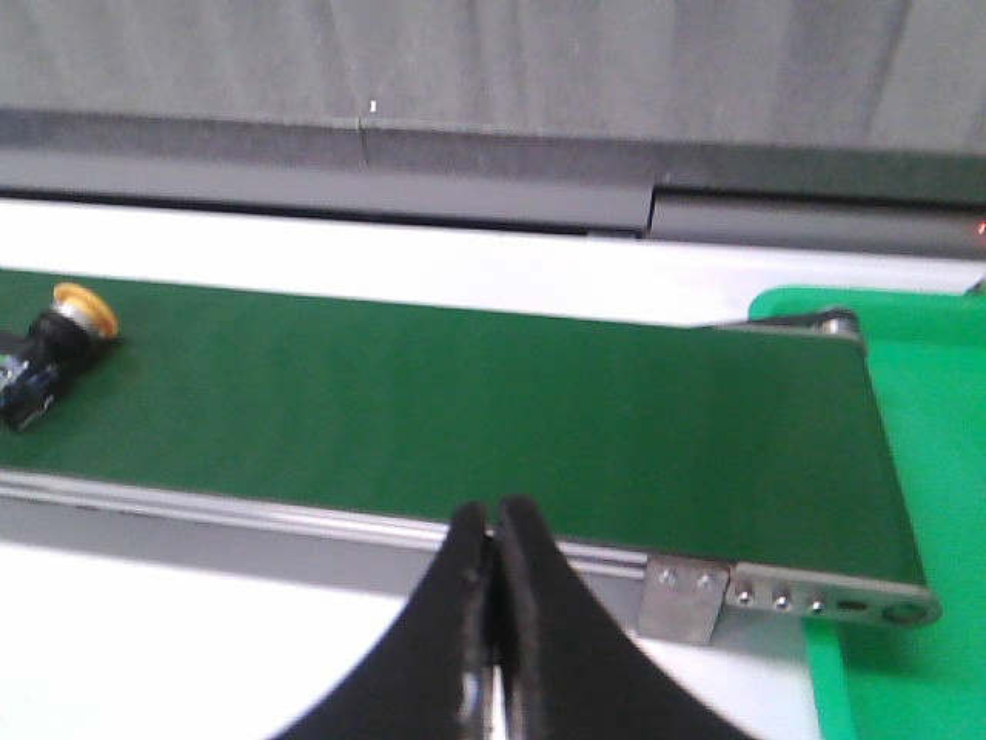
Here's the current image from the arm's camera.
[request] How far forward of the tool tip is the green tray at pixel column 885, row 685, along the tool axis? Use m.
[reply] about 0.173 meters
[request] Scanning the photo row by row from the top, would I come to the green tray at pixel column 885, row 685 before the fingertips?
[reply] no
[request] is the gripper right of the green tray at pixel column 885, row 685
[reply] no
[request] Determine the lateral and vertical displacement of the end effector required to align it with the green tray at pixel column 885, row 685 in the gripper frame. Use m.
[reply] right 0.174 meters, then down 0.190 meters
